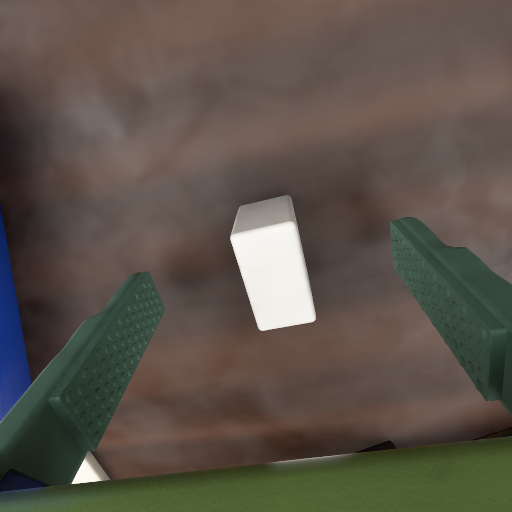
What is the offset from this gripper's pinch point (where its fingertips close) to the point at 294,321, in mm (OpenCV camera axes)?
(10, 20, -14)

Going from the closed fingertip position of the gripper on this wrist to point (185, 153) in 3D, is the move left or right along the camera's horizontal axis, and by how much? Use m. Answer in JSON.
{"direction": "left", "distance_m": 0.035}

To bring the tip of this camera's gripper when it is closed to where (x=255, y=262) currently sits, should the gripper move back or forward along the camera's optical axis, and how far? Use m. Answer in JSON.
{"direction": "back", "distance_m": 0.025}

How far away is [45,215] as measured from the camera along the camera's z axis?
0.156m

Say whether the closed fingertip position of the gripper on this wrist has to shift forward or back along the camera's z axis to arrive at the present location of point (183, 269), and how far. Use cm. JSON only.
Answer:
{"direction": "forward", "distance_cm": 1.9}

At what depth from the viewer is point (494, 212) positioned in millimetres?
146

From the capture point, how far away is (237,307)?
17.4 cm

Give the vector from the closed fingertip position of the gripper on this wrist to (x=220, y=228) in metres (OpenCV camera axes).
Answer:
(-0.022, -0.019, 0.009)

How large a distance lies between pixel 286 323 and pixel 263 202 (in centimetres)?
5.2

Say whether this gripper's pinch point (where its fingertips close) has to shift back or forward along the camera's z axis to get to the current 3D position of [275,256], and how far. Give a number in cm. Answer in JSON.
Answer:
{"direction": "back", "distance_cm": 2.6}

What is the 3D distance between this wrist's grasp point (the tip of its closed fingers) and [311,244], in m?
0.026

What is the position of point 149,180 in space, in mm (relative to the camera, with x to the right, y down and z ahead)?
(-47, -33, 147)

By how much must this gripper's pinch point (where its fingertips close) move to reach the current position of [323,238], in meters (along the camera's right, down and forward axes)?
(0.026, -0.014, 0.009)

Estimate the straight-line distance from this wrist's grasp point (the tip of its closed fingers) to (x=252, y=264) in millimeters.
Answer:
25

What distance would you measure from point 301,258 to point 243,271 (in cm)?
2.2

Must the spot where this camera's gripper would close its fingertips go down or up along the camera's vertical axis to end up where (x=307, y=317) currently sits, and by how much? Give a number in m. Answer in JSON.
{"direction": "down", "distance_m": 0.018}

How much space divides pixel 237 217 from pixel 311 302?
4.5cm

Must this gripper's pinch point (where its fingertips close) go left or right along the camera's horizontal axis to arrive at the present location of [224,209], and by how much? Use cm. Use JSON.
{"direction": "left", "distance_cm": 2.0}

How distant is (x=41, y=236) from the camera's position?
161mm

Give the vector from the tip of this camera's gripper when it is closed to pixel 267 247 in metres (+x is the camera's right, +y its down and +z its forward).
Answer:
(-0.001, -0.009, -0.027)
